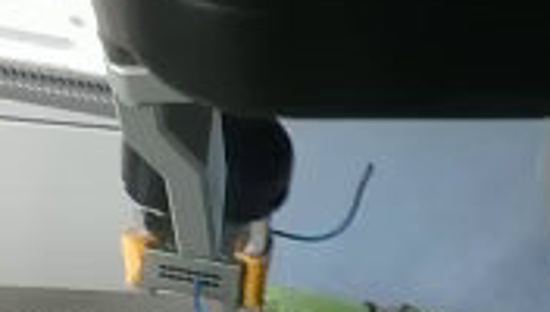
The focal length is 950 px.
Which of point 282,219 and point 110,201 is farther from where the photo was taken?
point 110,201

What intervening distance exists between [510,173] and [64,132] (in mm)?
496

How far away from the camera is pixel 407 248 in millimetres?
858

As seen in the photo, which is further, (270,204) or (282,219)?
(282,219)

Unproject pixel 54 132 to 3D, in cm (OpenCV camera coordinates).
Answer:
(-24.7, -2.6, 108.0)

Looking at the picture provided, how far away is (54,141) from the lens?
1083 mm

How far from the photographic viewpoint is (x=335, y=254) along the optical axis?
850mm

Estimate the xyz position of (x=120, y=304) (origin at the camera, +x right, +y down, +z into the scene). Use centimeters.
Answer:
(-10.4, 10.0, 64.3)

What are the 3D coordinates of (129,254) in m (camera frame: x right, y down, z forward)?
(-0.065, 0.044, 0.427)

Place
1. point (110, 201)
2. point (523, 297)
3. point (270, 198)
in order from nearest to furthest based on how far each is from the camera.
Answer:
point (270, 198) → point (523, 297) → point (110, 201)

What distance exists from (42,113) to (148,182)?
71.2 centimetres

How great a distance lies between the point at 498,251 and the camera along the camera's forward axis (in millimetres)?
851

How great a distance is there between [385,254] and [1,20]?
598 millimetres

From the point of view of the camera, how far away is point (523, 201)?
925mm

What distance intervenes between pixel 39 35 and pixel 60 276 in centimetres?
86.9

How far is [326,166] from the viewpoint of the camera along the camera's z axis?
3.239 ft

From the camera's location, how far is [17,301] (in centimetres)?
62.6

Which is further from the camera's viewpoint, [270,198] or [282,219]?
[282,219]

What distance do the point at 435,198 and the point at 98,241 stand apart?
418 millimetres

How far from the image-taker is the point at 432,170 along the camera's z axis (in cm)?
98.1

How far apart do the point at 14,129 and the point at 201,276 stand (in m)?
0.71

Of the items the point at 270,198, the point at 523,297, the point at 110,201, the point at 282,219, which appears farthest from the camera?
the point at 110,201

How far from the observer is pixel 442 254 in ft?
2.79
